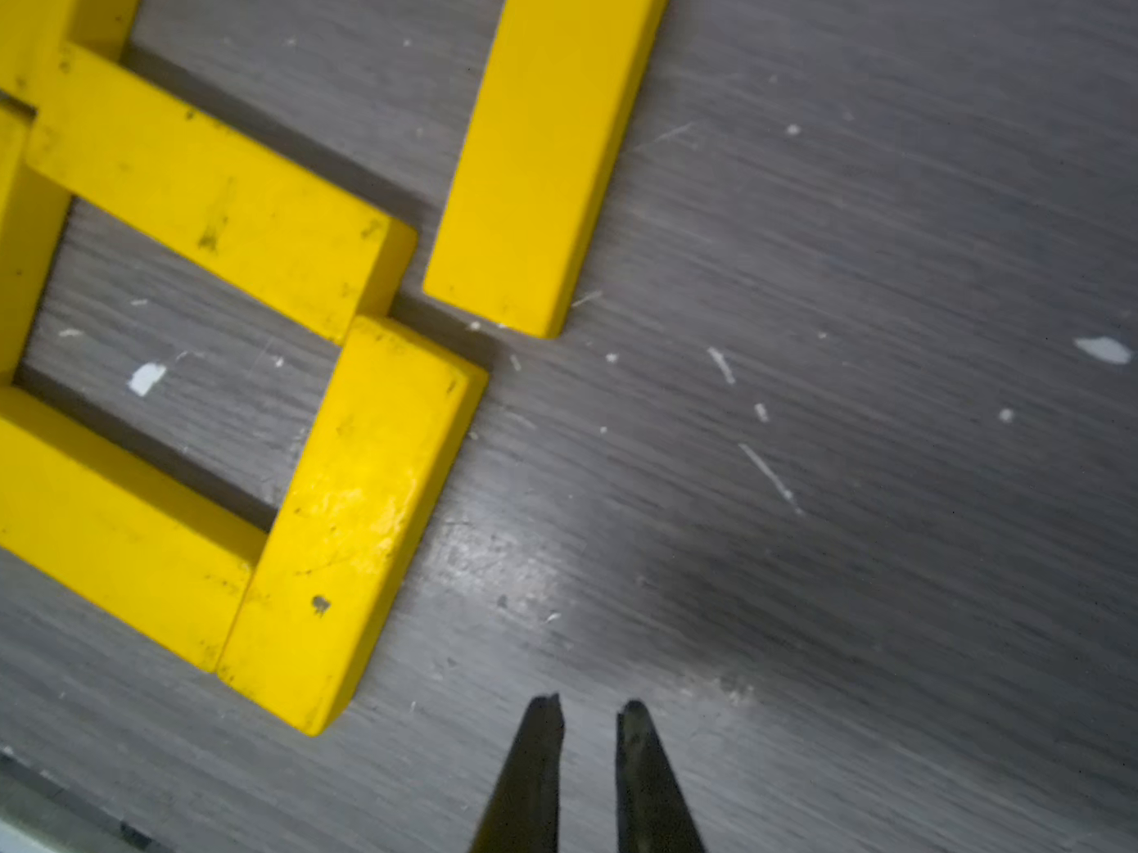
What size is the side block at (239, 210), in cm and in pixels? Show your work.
Actual size ≈ 9.2 cm
Edges: (43, 102), (392, 296)
Apparent size = √((392 − 43)² + (296 − 102)²) = 399 px
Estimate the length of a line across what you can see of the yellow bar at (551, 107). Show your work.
Actual size ≈ 3.1 cm
Edges: (480, 87), (624, 129)
Apparent size = √((624 − 480)² + (129 − 87)²) = 150 px
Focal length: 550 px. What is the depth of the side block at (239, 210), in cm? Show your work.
Distance from the camera = focal length × actual size / apparent size = 550 × 9.2 / 399 = 12.7 cm
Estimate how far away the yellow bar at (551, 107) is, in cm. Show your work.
Distance from the camera = focal length × actual size / apparent size = 550 × 3.1 / 150 = 11.4 cm
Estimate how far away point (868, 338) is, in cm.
11.9
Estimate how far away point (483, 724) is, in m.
0.14
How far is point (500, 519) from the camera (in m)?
0.13
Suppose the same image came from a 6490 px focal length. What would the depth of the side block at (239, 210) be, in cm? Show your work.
Distance from the camera = focal length × actual size / apparent size = 6490 × 9.2 / 399 = 149.6 cm
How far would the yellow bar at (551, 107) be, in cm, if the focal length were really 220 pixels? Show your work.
Distance from the camera = focal length × actual size / apparent size = 220 × 3.1 / 150 = 4.5 cm
